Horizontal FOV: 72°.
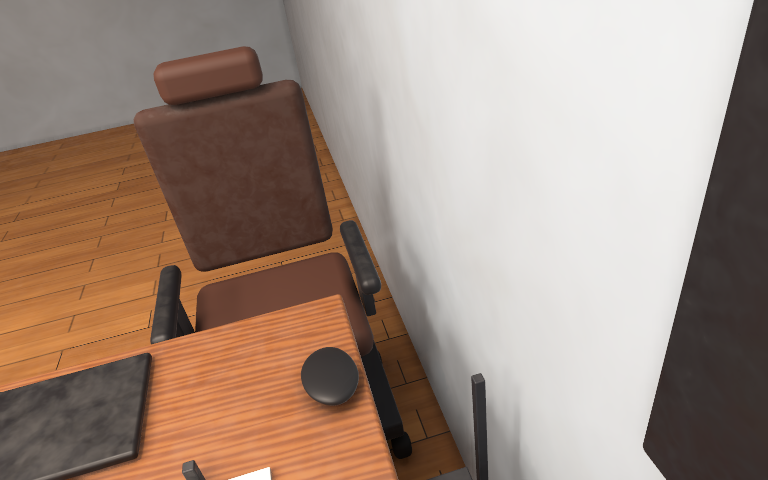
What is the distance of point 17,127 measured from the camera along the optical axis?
4450mm

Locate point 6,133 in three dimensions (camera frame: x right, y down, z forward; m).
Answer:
(-3.165, -0.893, 4.453)

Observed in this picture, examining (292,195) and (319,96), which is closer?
(292,195)

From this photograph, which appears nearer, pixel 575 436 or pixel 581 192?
pixel 581 192

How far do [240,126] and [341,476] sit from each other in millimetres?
922

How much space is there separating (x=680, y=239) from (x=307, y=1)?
102.55 inches

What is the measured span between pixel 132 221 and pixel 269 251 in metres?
1.974

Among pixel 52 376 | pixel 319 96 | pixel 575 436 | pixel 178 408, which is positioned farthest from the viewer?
pixel 319 96

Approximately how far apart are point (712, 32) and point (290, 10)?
397.1 centimetres

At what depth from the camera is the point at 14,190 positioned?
3820 millimetres

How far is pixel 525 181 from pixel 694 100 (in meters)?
0.318

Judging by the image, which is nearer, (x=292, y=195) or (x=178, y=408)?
(x=178, y=408)

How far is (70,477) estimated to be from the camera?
0.927 meters

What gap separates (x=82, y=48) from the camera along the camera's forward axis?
4.265 metres

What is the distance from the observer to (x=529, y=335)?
828 millimetres

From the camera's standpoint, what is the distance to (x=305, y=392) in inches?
40.29

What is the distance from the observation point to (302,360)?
109.3 centimetres

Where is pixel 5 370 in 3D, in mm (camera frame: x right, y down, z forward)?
(-1624, 560, 2279)

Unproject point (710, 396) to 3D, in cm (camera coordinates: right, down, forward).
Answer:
(25.3, 12.1, 41.2)

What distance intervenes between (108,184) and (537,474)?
3595mm

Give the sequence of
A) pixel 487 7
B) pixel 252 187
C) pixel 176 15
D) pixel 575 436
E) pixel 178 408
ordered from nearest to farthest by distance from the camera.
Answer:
1. pixel 487 7
2. pixel 575 436
3. pixel 178 408
4. pixel 252 187
5. pixel 176 15

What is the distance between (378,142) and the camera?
5.589ft

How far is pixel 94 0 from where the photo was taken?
411.4 centimetres
